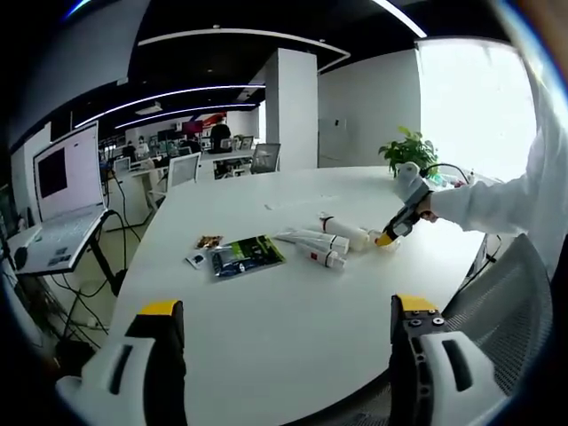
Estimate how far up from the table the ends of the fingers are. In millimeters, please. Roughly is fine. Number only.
157

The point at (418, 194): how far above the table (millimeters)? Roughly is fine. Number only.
159

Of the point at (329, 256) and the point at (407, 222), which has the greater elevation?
point at (407, 222)

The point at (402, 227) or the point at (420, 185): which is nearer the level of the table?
point at (402, 227)

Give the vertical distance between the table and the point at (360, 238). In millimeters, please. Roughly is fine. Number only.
34

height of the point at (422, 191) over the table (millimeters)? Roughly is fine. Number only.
165

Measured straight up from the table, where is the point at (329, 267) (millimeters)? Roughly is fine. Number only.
0

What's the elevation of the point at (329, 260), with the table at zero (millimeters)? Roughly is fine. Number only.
18

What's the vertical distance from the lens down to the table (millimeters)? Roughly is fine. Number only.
253

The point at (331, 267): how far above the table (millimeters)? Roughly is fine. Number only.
0

